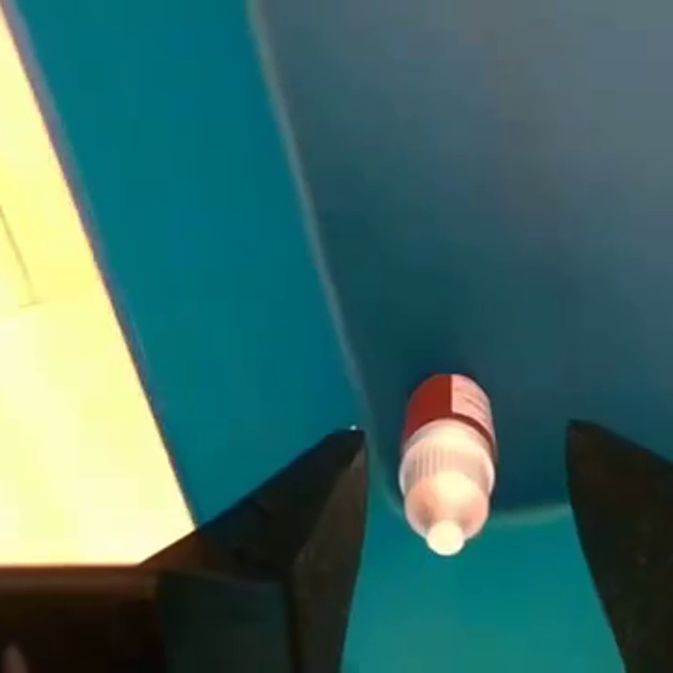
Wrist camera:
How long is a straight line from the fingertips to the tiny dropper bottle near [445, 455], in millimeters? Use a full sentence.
The straight-line distance between the gripper tips and the tiny dropper bottle near [445, 455] is 6 mm.

